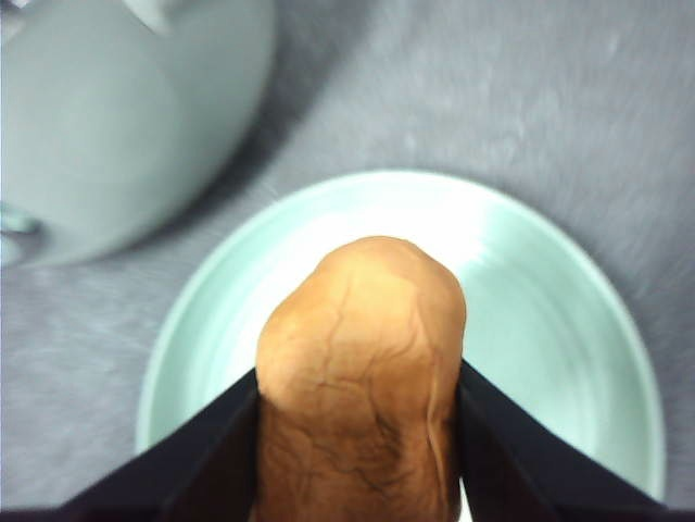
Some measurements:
[request] depth of the spot at (x=575, y=132)
[centimetres]
[reply] 23.1 cm
[request] depth of the spot at (x=500, y=501)
[centimetres]
[reply] 8.9 cm
[request] depth of the spot at (x=258, y=455)
[centimetres]
[reply] 10.1 cm
[request] depth of the spot at (x=546, y=469)
[centimetres]
[reply] 7.7 cm
